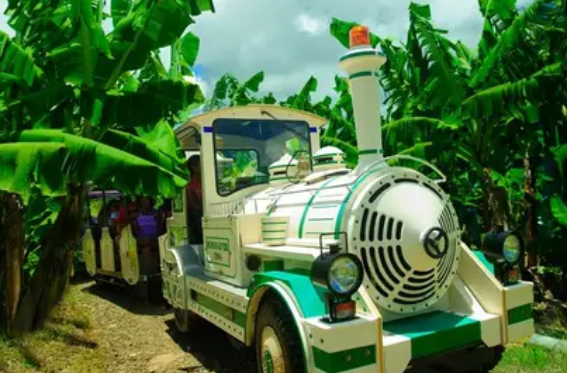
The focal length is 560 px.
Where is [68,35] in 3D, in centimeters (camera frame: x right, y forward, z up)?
(-230, 603, 161)

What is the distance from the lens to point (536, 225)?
26.0 ft

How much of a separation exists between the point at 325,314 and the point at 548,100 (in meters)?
4.66

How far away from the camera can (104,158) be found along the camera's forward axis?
5.09 metres

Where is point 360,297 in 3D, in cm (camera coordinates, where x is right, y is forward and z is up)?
(53, 384, -77)

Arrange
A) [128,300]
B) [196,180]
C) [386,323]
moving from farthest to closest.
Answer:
[128,300], [196,180], [386,323]

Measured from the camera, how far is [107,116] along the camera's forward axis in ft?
18.8

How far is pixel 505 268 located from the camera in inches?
179

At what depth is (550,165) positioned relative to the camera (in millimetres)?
7835

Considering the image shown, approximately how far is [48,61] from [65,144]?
5.05ft

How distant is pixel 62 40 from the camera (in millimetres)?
6237

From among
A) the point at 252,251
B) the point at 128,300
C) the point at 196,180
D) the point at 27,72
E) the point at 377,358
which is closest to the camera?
the point at 377,358

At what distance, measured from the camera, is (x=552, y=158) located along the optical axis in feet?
25.6

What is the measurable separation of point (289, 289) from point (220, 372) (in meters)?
2.18

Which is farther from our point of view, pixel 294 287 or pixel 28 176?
pixel 28 176

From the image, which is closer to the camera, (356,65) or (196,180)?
(356,65)

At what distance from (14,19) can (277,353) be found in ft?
17.8

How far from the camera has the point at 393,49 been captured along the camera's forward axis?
951 cm

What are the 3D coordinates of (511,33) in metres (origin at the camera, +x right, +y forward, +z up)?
(2.82, 6.83, 1.90)

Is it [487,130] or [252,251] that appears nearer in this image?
[252,251]

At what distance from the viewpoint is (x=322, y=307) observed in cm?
377

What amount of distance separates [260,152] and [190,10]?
1.69m

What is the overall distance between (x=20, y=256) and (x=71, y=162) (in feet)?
8.17
